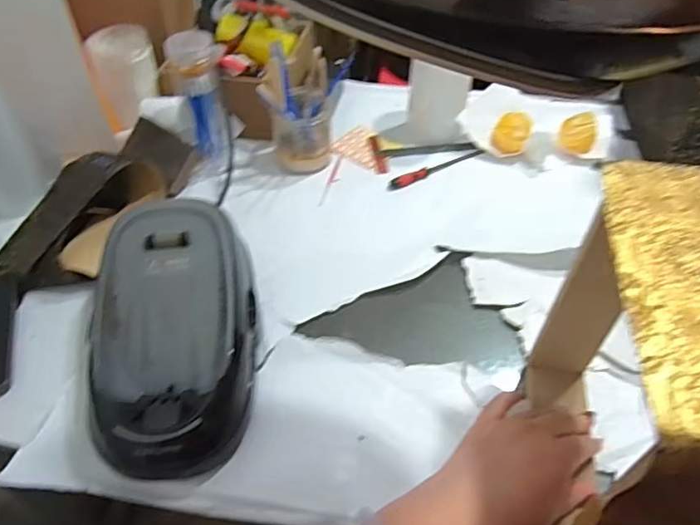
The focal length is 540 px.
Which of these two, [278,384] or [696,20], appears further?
[278,384]

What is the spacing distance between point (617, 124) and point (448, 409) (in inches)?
22.47

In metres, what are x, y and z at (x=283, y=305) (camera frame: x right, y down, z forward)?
(-0.075, 0.048, 0.593)

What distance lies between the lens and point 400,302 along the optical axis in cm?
60.9

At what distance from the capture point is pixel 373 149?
78.7 centimetres

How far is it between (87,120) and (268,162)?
245 mm

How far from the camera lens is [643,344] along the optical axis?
0.279 meters

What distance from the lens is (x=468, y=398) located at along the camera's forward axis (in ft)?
1.731

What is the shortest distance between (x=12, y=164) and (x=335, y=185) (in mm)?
412

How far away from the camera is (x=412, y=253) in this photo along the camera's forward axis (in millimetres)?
657

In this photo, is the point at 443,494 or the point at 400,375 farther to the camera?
the point at 400,375

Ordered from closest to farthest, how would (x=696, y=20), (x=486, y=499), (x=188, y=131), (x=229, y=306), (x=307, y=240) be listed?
(x=696, y=20) < (x=486, y=499) < (x=229, y=306) < (x=307, y=240) < (x=188, y=131)

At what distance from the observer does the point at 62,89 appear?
637 millimetres

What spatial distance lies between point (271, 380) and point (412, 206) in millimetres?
307

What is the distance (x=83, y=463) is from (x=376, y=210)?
439 millimetres

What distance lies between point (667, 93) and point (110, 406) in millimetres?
738

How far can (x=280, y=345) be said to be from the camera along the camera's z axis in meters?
0.557

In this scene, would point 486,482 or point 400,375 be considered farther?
point 400,375

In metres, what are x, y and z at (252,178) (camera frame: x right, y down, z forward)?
(-0.137, -0.117, 0.744)

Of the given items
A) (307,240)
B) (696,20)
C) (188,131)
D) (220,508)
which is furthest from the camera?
(188,131)

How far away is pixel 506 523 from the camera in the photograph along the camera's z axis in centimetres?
37.7

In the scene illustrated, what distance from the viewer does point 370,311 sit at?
597 millimetres

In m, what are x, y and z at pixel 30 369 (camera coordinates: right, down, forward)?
(-0.338, 0.113, 0.543)
